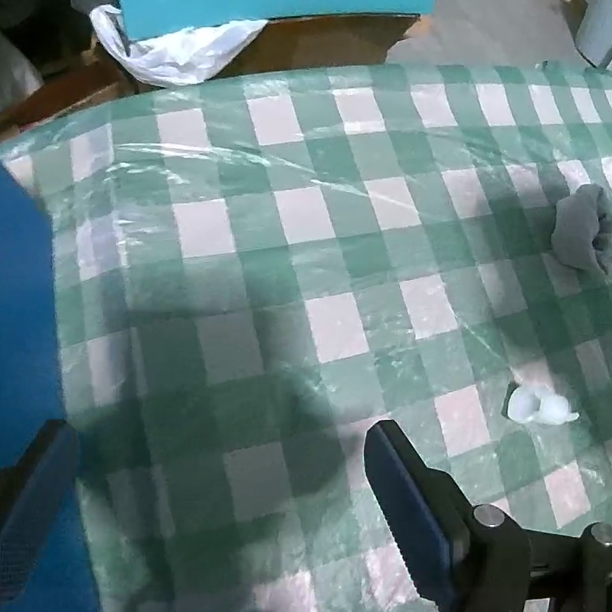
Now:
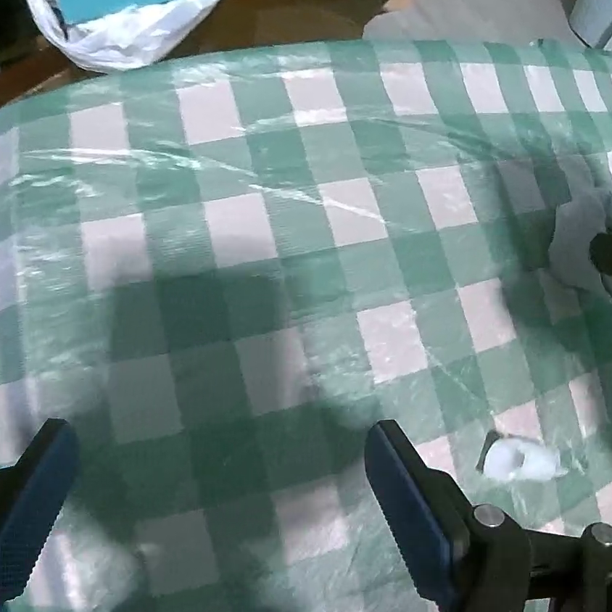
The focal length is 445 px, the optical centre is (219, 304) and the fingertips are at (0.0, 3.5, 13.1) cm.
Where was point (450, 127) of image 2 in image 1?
[468, 137]
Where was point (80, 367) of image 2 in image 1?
[176, 319]
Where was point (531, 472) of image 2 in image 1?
[546, 416]
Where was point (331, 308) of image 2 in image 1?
[379, 278]
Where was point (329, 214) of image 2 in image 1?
[374, 205]
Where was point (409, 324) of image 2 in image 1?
[441, 293]
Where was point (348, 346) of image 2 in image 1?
[394, 308]
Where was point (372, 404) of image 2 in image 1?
[414, 356]
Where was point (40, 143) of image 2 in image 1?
[133, 137]
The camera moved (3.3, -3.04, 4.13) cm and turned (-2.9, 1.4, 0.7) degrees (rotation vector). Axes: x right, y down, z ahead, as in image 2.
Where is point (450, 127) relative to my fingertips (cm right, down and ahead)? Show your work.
Same point in image 1: (468, 137)
Lens distortion: too large to triangulate
Depth: about 22.3 cm
Right of the camera: about 13.7 cm
Down from the camera: about -10.5 cm
Offset = (right, down, depth) - fingertips = (13.7, -10.5, 22.3) - (0.0, 3.5, 13.1) = (13.7, -14.0, 9.2) cm
Between the fingers? no
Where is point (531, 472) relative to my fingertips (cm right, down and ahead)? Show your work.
Same point in image 1: (546, 416)
Lens distortion: too large to triangulate
Depth: about 16.7 cm
Right of the camera: about 15.3 cm
Down from the camera: about 8.2 cm
Offset = (right, down, depth) - fingertips = (15.3, 8.2, 16.7) - (0.0, 3.5, 13.1) = (15.3, 4.7, 3.6) cm
Between the fingers? no
